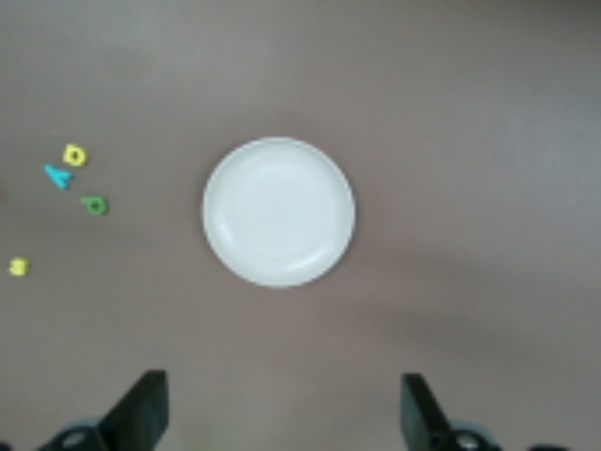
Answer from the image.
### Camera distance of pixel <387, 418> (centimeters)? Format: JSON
{"result_cm": 61.2}

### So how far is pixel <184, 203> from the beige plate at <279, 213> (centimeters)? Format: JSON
{"result_cm": 13.1}

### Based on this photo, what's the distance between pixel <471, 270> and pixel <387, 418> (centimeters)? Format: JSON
{"result_cm": 26.6}

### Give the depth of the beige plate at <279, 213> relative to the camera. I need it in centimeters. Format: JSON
{"result_cm": 55.1}

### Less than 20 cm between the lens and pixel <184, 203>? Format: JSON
{"result": false}

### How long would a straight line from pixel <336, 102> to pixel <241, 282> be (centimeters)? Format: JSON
{"result_cm": 27.9}

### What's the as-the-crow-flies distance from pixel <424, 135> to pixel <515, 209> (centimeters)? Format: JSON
{"result_cm": 16.3}

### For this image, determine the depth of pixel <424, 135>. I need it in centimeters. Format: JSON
{"result_cm": 52.4}

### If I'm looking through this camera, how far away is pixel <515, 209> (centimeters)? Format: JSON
{"result_cm": 53.8}

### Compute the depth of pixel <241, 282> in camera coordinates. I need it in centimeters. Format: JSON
{"result_cm": 57.9}

